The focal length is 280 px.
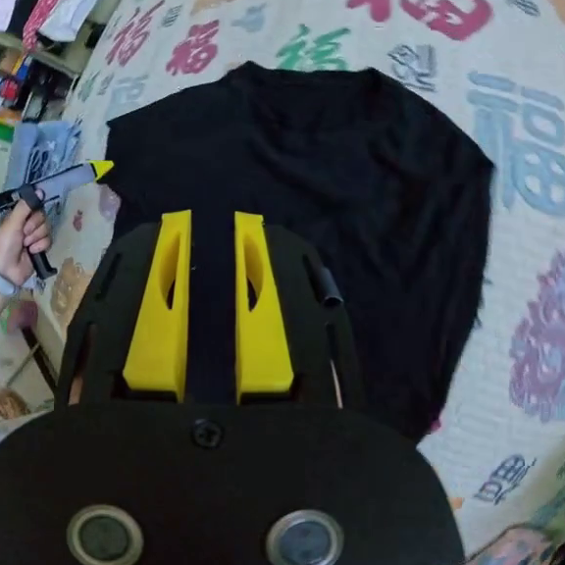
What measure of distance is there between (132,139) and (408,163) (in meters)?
0.436

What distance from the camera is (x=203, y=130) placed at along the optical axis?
0.336 meters

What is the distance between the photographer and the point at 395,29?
24.3 cm

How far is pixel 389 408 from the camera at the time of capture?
0.275 metres

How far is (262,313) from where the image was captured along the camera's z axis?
79 mm

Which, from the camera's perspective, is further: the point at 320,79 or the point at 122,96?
the point at 122,96

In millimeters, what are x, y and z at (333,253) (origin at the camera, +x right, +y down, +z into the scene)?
(53, -29, 289)

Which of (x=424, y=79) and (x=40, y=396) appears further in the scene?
(x=40, y=396)

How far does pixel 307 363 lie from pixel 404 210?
0.237 meters

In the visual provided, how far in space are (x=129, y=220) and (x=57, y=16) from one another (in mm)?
1220

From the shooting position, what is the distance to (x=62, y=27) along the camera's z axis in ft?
1.834

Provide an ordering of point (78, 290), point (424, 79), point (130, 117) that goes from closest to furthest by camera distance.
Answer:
point (424, 79) → point (130, 117) → point (78, 290)

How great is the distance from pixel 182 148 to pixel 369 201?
0.268 meters

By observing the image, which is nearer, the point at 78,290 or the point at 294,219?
the point at 294,219

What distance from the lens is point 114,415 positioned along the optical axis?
1.86 inches

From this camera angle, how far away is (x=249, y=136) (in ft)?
1.015

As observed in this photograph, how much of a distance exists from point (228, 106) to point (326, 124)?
0.471 feet

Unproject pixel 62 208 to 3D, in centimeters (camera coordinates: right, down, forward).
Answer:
(-54.5, -16.6, 52.2)

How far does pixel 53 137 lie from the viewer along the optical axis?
0.443 m

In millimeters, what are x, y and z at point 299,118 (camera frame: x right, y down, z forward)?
(28, -187, 286)

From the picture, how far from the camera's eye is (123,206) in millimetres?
410

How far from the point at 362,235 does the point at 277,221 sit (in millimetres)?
94

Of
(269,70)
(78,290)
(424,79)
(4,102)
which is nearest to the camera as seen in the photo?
(424,79)
